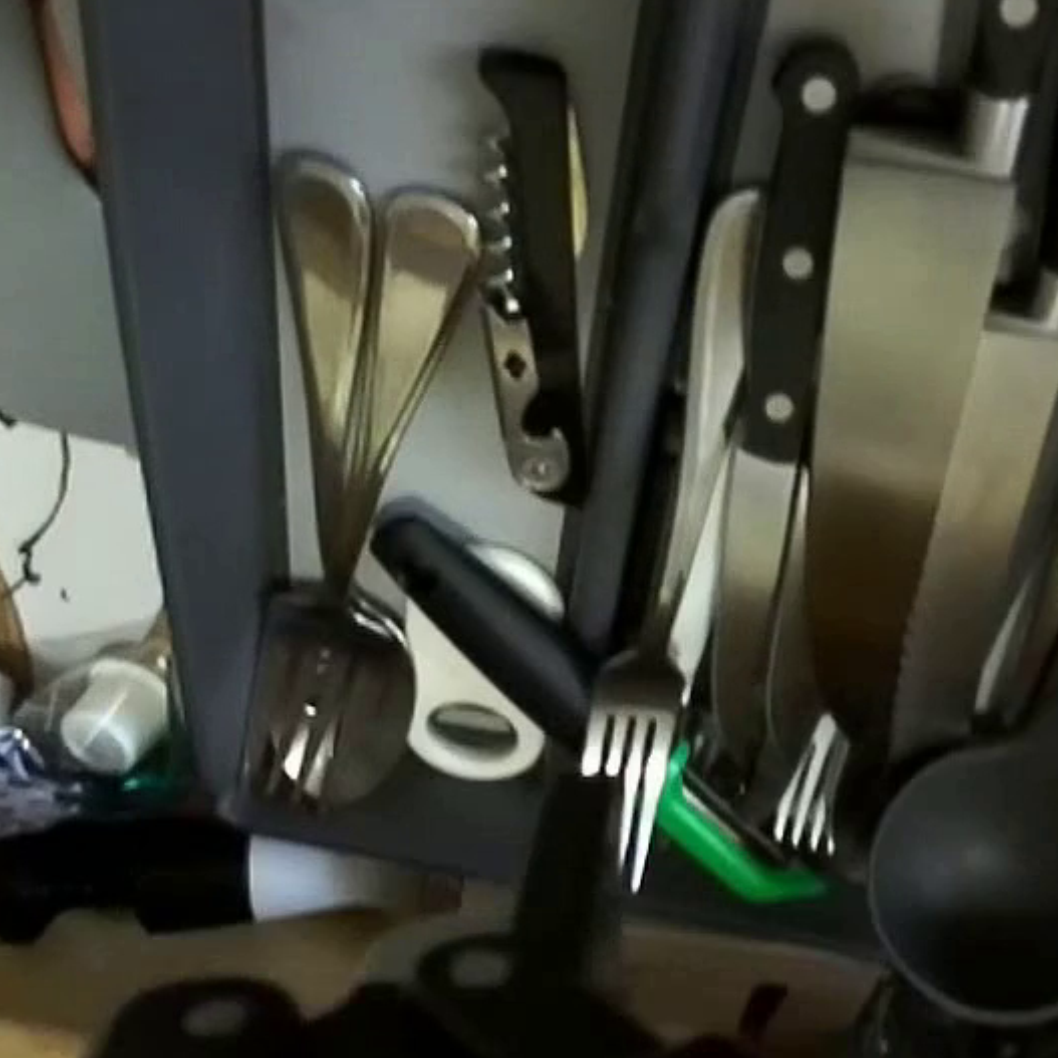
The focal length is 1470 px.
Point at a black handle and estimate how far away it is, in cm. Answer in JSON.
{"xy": [822, 77], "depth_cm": 31.8}
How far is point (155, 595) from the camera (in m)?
0.483
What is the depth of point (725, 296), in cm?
35.8
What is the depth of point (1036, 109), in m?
0.310
